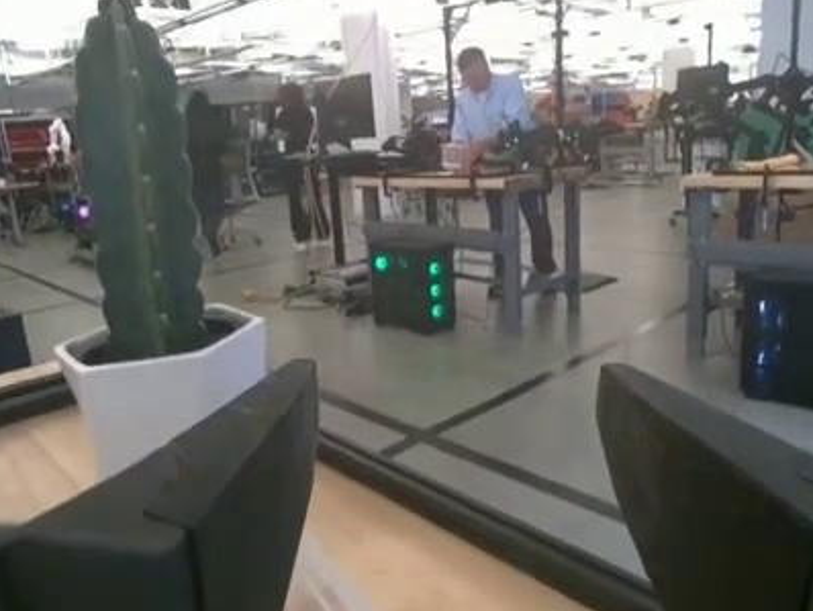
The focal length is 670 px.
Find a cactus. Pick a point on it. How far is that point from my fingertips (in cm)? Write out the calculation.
Where the fingertips would meet: pixel (465, 403), depth ~ 10.9 cm
Cactus: pixel (129, 117), depth ~ 41.1 cm
Forward = object depth - fingertip depth = 41.1 - 10.9 = 30.2 cm
Right of the fingertips ~ -17.9 cm
Down from the fingertips ~ -12.5 cm
Distance = sqrt(forward**2 + right**2 + down**2) = sqrt(30.2**2 + (-17.9)**2 + (-12.5)**2) = 37.3 cm
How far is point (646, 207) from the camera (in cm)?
554.1
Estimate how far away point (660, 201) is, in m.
5.541
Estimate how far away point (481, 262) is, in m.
3.957
